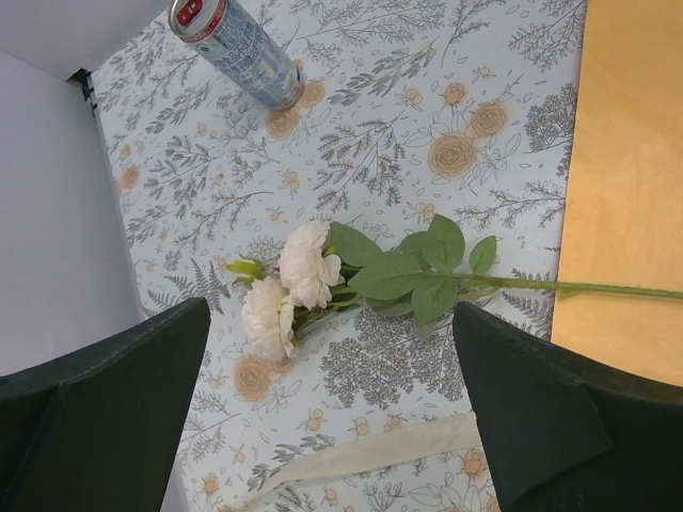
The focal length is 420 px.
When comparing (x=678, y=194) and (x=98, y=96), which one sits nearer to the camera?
(x=678, y=194)

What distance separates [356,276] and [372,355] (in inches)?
3.71

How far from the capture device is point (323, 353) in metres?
0.384

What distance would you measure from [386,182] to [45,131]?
46.0 centimetres

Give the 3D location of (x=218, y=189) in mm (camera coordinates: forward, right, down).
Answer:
(460, -126, -78)

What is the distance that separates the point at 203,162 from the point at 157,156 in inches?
2.99

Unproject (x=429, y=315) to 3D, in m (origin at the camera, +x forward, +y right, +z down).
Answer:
(0.318, 0.073, 0.042)

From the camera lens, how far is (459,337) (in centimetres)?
14.2

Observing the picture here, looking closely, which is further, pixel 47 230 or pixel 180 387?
pixel 47 230

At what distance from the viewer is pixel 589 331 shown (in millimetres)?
296

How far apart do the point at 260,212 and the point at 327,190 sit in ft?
0.252

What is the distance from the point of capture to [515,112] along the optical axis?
340 mm

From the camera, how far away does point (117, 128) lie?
21.45 inches

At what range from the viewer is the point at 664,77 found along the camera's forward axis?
0.977 feet

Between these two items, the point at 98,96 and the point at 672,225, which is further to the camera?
the point at 98,96

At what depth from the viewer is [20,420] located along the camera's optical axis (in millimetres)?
61

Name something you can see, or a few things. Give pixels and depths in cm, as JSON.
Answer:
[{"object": "desk", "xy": [406, 128], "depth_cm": 37.8}]

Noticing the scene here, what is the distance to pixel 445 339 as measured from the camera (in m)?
0.341
